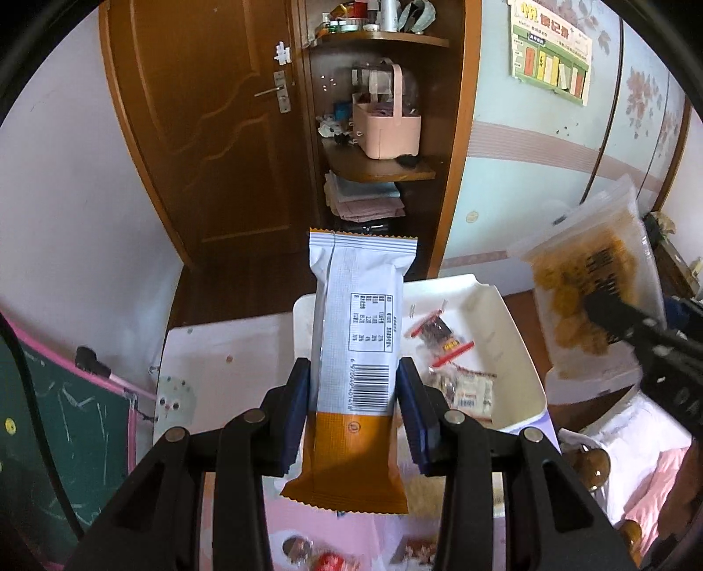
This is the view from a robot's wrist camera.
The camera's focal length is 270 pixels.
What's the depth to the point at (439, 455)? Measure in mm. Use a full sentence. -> The z-distance from the camera to the point at (439, 455) is 66 millimeters.
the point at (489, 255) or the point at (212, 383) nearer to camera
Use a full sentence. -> Between the point at (489, 255) and the point at (212, 383), the lens is nearest to the point at (212, 383).
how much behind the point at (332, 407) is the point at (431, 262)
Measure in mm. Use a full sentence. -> The offset in depth of the point at (431, 262) relative to the point at (332, 407) is 833 millimeters.
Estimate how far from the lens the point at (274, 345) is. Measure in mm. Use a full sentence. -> Along the camera's viewing axis, the point at (274, 345) is 439 millimeters out.
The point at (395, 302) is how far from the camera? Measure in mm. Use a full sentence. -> The range from the camera to the point at (395, 302) is 113 millimeters.
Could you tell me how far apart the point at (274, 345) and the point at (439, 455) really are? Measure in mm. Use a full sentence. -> The point at (274, 345) and the point at (439, 455) sit about 404 millimeters from each other.
